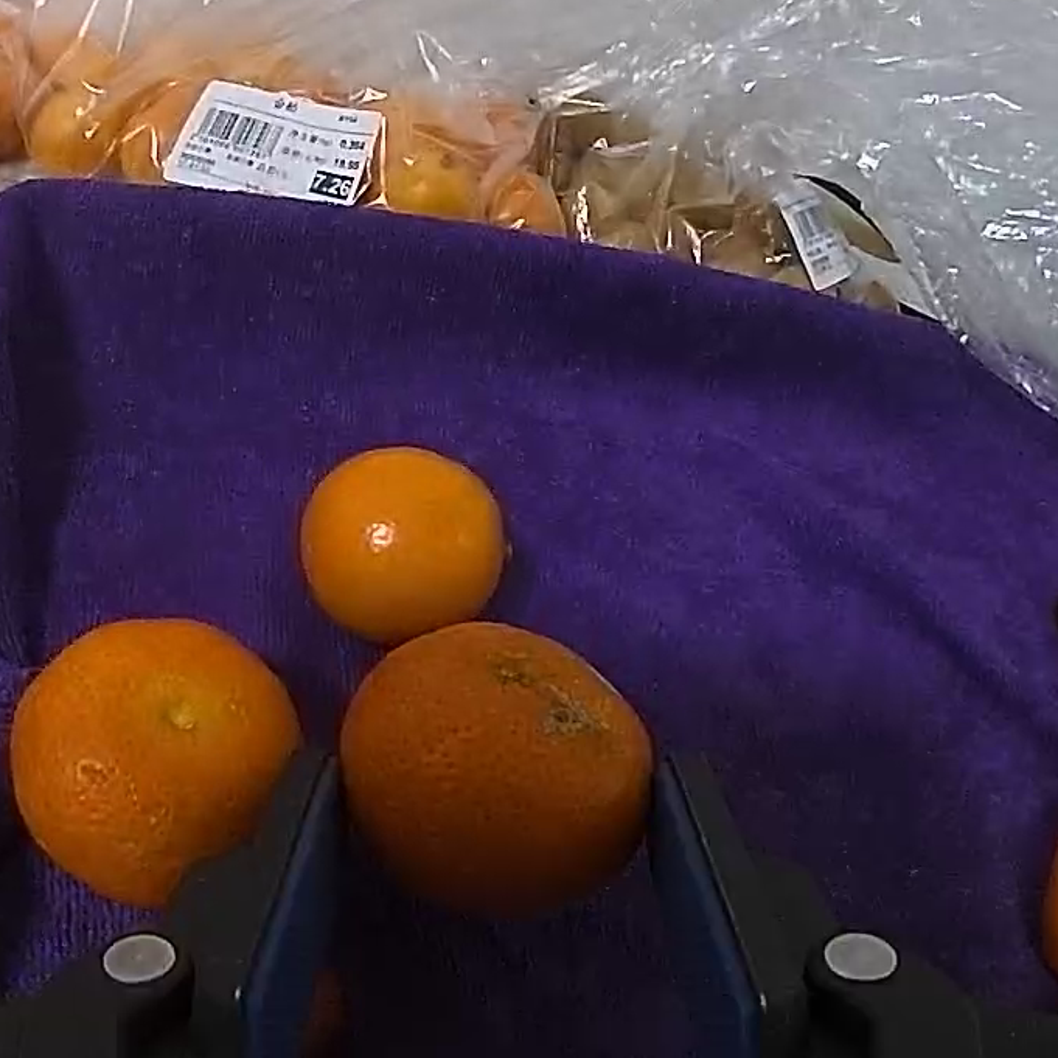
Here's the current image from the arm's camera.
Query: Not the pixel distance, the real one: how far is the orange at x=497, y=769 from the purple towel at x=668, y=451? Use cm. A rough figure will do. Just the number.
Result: 14
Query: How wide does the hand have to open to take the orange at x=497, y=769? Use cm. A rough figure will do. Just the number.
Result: 4
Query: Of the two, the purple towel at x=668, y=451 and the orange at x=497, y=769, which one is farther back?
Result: purple towel
